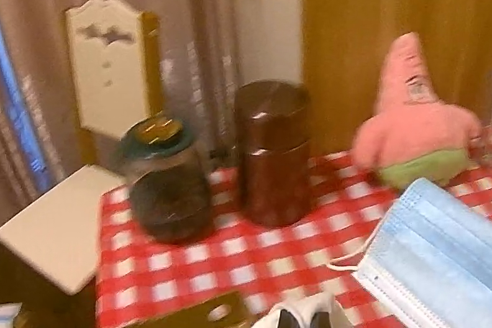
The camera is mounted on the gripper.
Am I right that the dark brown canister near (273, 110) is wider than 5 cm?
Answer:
yep
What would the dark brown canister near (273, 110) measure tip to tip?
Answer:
about 21.0 cm
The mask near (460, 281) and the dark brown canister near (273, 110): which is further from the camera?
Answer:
the dark brown canister
